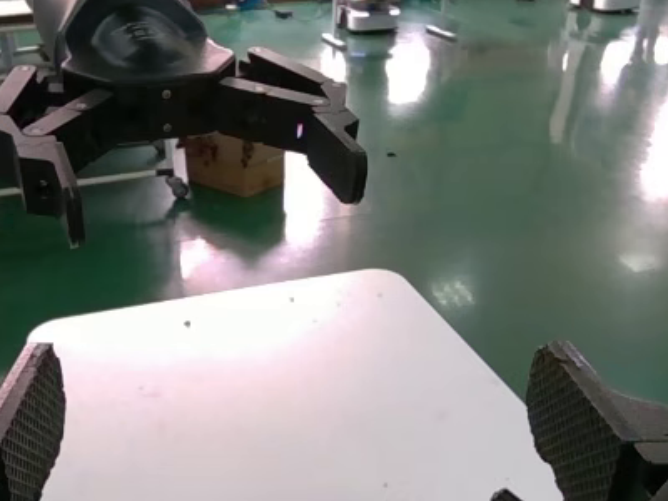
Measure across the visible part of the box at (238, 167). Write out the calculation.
Actual size ≈ 44.7 cm
Opposite edges: (186, 155), (282, 177)
Size in pixels = √((282 - 186)² + (177 - 155)²) = 98 px
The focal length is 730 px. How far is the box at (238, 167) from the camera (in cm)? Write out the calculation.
Distance = focal length × actual size / size in pixels = 730 × 44.7 / 98 = 333.0 cm
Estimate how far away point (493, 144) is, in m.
3.66
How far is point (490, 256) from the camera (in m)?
2.68
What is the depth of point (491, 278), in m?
2.55
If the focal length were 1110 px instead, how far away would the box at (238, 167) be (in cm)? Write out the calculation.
Distance = focal length × actual size / size in pixels = 1110 × 44.7 / 98 = 506.3 cm
